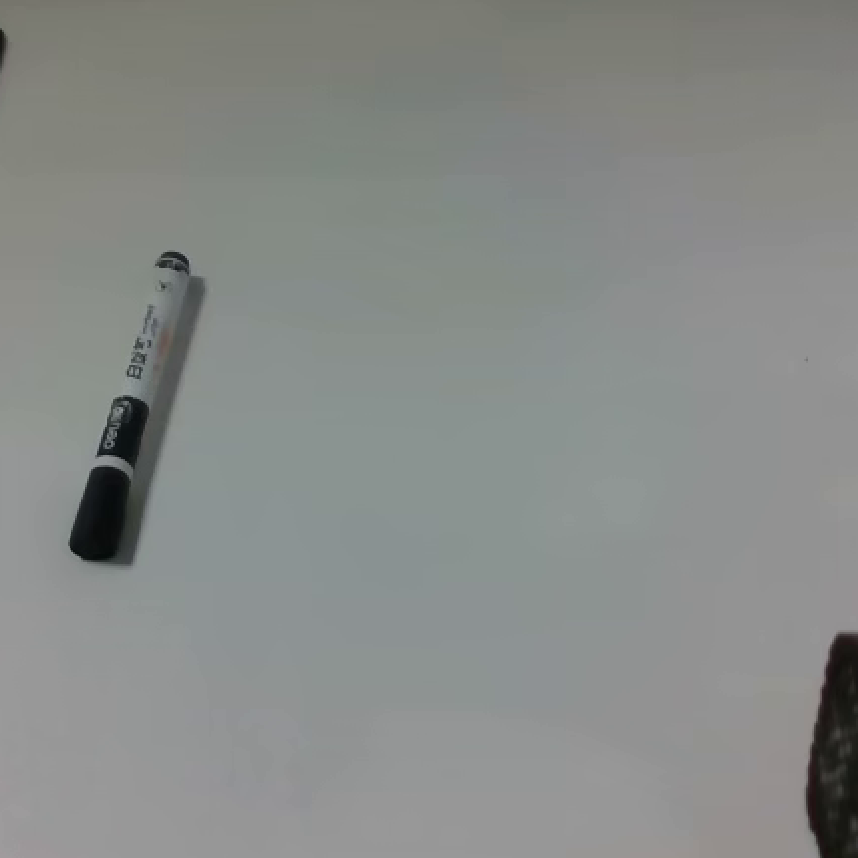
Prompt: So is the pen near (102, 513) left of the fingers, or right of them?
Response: left

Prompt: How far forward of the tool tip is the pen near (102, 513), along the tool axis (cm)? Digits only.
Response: 27.4

